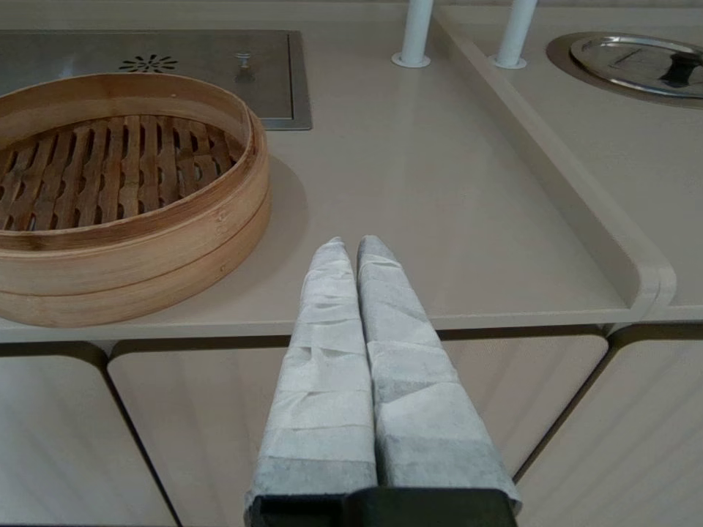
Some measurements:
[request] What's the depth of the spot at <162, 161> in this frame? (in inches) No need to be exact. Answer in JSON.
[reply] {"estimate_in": 16}
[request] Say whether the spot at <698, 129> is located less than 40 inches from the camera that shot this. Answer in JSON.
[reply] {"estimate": true}
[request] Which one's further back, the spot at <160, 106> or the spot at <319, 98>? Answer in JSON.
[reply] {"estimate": "spot at <319, 98>"}
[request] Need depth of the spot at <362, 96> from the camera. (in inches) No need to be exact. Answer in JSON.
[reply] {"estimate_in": 23}
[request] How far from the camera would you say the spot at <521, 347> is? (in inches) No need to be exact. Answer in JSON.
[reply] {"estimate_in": 15}
